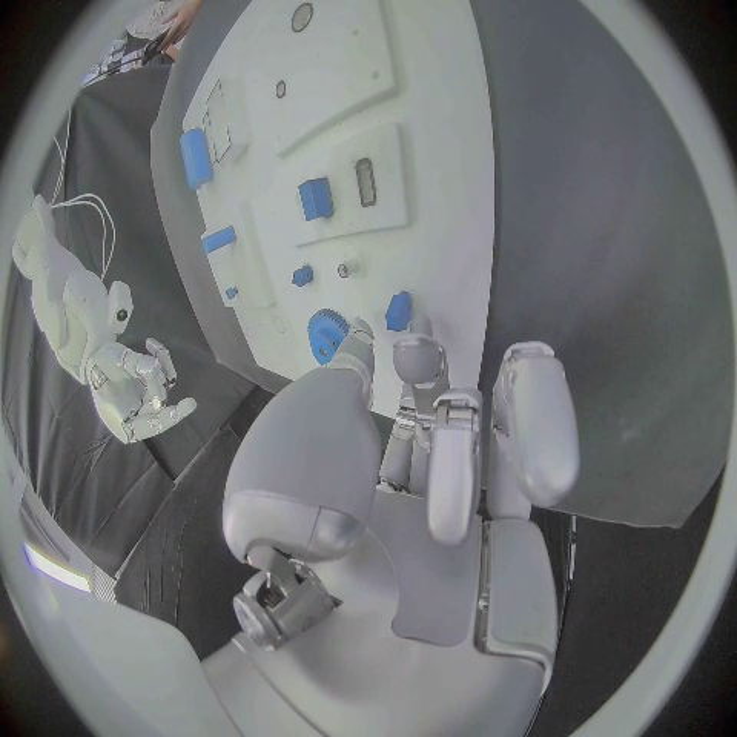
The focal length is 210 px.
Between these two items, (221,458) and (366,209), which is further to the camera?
(221,458)

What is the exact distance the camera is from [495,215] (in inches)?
3.83

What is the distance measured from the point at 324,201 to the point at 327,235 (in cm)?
2.6

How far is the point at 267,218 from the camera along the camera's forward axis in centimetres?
17.7

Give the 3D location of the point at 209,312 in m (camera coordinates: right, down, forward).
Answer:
(-0.416, -0.121, 0.427)

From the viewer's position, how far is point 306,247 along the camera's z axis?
0.176 metres

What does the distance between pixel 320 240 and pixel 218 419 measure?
1341 millimetres

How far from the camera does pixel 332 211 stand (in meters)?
0.134

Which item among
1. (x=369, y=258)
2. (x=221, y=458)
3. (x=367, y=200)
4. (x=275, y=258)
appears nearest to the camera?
(x=367, y=200)

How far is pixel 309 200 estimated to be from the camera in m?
0.120

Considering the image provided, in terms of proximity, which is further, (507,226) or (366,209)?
(366,209)

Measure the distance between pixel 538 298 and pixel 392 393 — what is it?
151 mm

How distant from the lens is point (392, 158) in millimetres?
99

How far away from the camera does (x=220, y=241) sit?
0.595 ft

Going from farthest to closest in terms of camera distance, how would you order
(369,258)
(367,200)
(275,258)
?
(275,258)
(369,258)
(367,200)

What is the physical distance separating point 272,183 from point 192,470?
1188mm

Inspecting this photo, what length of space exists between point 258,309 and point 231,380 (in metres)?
1.111

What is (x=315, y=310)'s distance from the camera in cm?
21.6

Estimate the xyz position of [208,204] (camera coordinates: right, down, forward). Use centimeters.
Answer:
(-24.7, -20.1, 21.5)

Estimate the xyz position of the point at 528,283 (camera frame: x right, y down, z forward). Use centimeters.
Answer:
(10.0, -4.5, 10.5)

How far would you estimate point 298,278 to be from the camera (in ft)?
0.598

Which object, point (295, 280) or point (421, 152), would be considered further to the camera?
point (295, 280)
